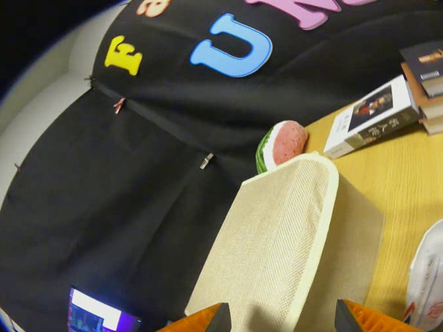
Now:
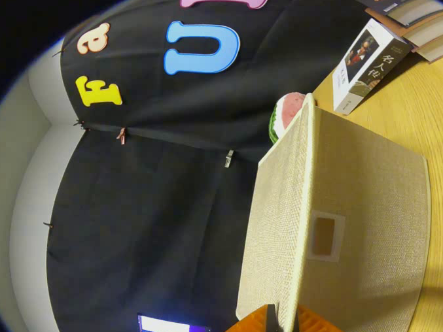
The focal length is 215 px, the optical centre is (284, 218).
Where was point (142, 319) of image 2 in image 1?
[74, 293]
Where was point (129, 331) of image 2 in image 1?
[59, 302]
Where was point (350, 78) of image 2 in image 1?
[351, 127]
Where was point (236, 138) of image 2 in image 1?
[221, 143]
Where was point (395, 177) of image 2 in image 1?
[357, 230]
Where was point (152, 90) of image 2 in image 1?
[167, 72]
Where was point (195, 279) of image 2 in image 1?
[134, 267]
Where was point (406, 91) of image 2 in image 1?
[394, 155]
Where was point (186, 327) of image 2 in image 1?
[118, 313]
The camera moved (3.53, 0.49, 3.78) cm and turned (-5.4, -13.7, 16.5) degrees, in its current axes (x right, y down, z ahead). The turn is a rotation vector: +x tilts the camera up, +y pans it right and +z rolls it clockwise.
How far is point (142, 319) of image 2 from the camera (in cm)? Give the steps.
Match in image 1: (74, 293)
Lens distortion: too large to triangulate
Depth ≈ 66.8 cm
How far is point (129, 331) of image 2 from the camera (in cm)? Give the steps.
Match in image 1: (59, 302)
Lens distortion: too large to triangulate
Depth ≈ 81.9 cm
